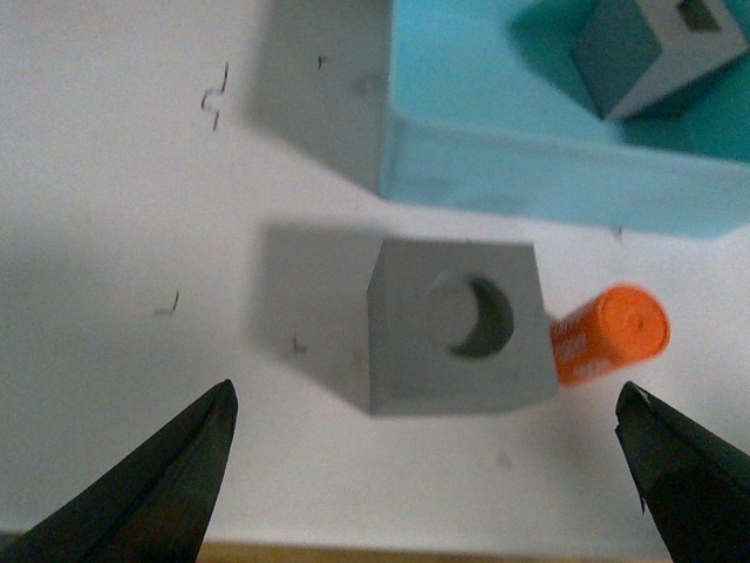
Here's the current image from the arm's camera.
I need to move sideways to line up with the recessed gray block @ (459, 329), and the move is 39 mm to the right.
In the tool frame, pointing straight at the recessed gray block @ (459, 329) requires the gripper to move down.
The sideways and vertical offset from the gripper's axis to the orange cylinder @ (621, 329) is 128 mm to the right and 79 mm down.
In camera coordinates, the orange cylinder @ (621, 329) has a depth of 258 mm.
